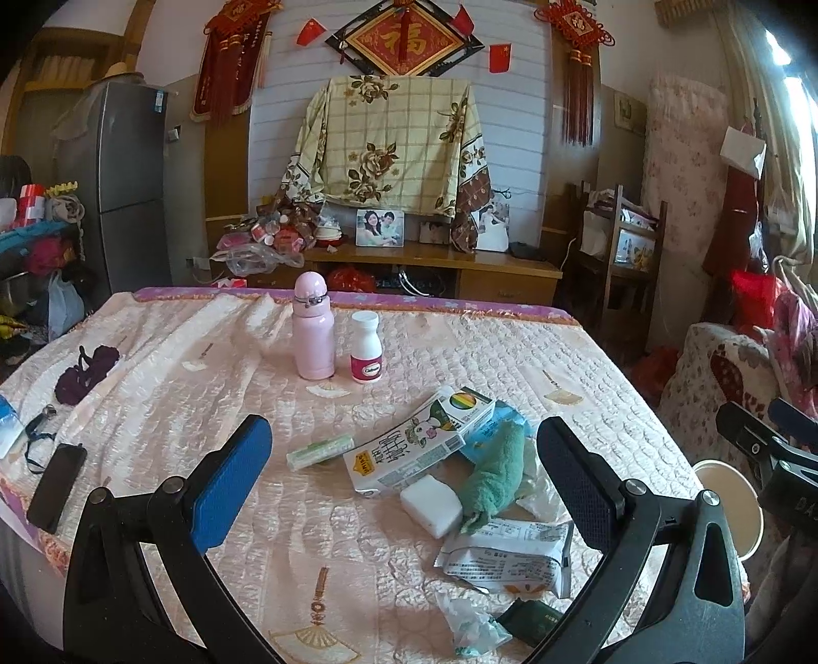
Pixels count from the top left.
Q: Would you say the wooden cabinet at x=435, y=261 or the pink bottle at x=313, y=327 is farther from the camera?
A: wooden cabinet
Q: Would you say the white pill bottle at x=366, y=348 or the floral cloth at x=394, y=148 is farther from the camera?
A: floral cloth
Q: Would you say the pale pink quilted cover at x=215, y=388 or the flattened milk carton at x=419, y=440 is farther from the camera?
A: pale pink quilted cover
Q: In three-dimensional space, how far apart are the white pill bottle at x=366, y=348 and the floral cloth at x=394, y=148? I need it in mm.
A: 1350
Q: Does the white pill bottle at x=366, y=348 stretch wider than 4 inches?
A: No
